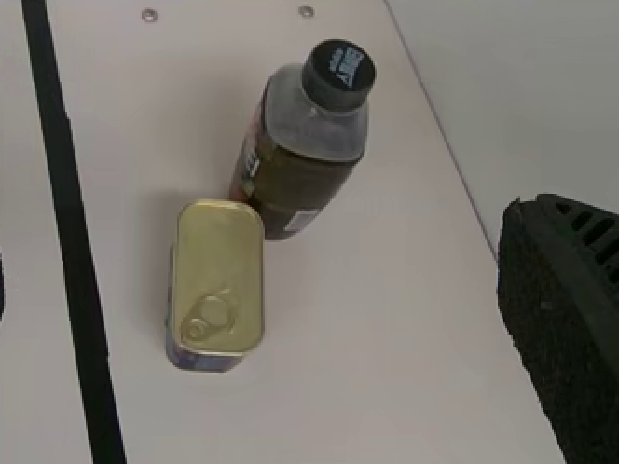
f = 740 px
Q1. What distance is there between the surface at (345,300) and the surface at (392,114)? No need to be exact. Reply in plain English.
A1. Straight-line distance, the surface at (345,300) to the surface at (392,114): 0.18 m.

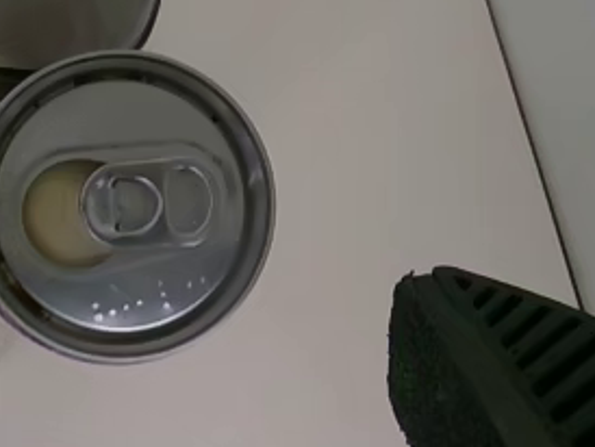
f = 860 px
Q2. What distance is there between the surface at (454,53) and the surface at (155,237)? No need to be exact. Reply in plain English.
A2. Straight-line distance, the surface at (454,53) to the surface at (155,237): 0.22 m.

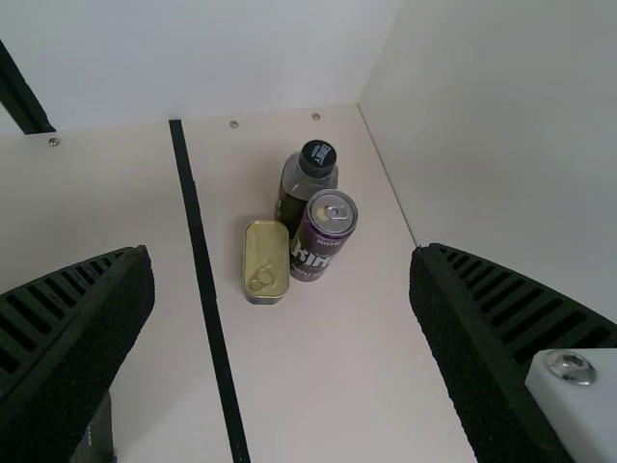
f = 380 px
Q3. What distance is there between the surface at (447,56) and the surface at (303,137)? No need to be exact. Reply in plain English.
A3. Straight-line distance, the surface at (447,56) to the surface at (303,137): 0.25 m.

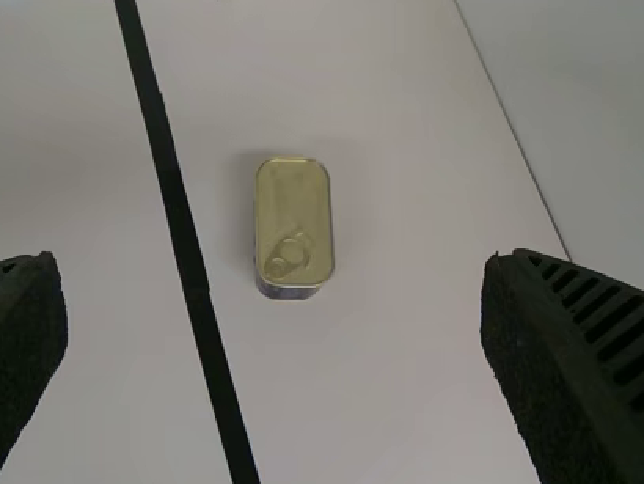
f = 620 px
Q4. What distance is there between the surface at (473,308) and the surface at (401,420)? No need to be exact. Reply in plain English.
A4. Straight-line distance, the surface at (473,308) to the surface at (401,420): 0.11 m.

